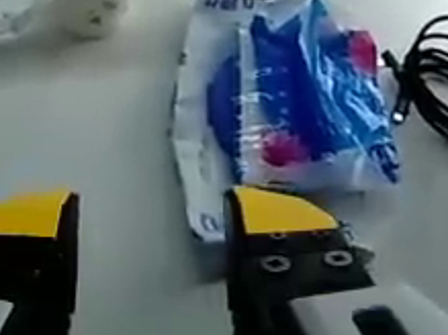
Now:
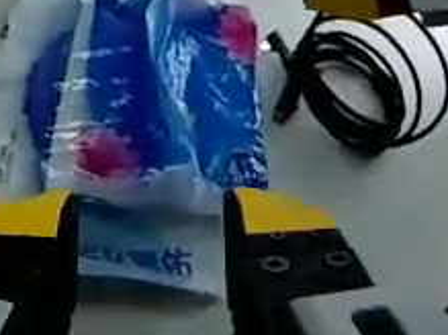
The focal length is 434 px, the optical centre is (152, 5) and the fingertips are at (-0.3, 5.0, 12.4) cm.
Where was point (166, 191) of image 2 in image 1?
[329, 174]
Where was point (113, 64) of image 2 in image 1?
[277, 81]
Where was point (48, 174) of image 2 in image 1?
[241, 169]
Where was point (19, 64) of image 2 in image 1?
[199, 85]
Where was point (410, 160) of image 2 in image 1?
out of view
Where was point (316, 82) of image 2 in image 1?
[422, 89]
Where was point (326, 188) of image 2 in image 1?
[436, 172]
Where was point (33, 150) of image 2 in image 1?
[222, 151]
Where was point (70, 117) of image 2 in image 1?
[251, 123]
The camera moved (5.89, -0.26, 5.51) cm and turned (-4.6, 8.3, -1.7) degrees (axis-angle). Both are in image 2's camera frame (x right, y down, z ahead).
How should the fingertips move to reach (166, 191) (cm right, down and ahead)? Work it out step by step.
Match in image 1: (329, 174)
Lens distortion: too large to triangulate
Estimated depth ≈ 16.5 cm
Right of the camera ≈ 0.6 cm
Down from the camera ≈ 7.6 cm
Offset = (right, down, depth) - fingertips = (0.6, 7.6, 16.5) - (-0.3, 5.0, 12.4) = (0.9, 2.6, 4.1) cm
Would the fingertips close on that exact spot? no
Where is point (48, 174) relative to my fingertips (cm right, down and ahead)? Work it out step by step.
Match in image 1: (241, 169)
Lens distortion: too large to triangulate
Estimated depth ≈ 17.5 cm
Right of the camera ≈ -4.5 cm
Down from the camera ≈ 7.4 cm
Offset = (right, down, depth) - fingertips = (-4.5, 7.4, 17.5) - (-0.3, 5.0, 12.4) = (-4.2, 2.4, 5.1) cm
Would the fingertips close on that exact spot? no
